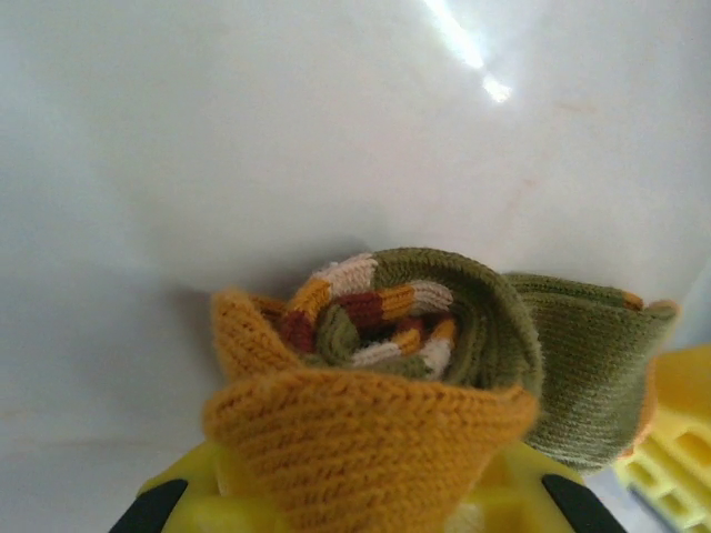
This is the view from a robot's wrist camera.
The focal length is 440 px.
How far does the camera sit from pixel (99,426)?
80 millimetres

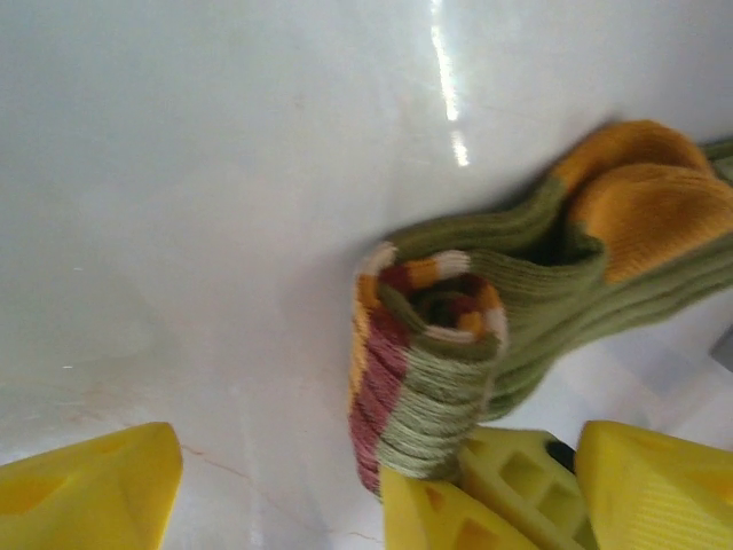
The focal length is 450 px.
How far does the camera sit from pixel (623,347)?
226 millimetres

